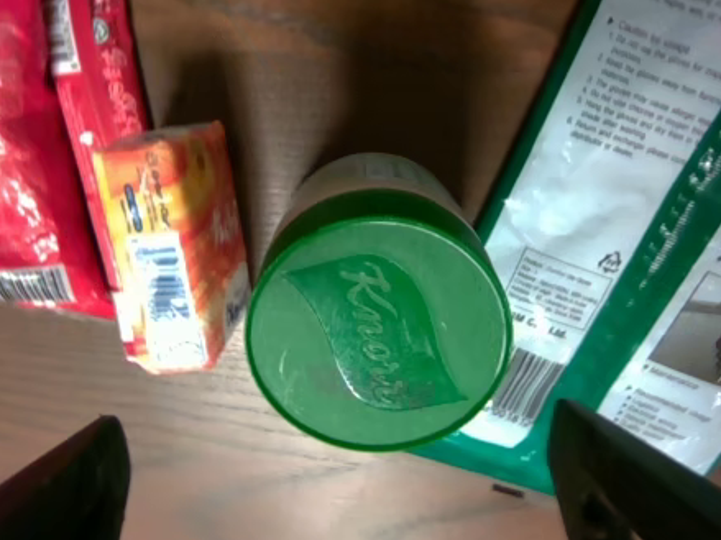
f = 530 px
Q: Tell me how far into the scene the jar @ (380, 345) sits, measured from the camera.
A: By my estimate, the jar @ (380, 345) is 116 millimeters from the camera.
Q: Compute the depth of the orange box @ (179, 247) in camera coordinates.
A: The distance from the camera to the orange box @ (179, 247) is 156 millimeters.
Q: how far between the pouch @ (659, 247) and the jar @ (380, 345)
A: The estimated distance from the jar @ (380, 345) to the pouch @ (659, 247) is 130 millimeters.
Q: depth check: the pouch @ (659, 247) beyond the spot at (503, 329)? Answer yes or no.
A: yes
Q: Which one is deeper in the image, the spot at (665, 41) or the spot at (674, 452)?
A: Between the spot at (674, 452) and the spot at (665, 41), the one lying at greater depth is the spot at (674, 452).
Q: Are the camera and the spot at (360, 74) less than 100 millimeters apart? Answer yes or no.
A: no
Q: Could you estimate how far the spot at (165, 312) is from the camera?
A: From the lens, the spot at (165, 312) is about 163 millimeters away.
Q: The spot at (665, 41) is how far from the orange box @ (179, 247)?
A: A straight line from the orange box @ (179, 247) to the spot at (665, 41) would be 166 millimeters long.
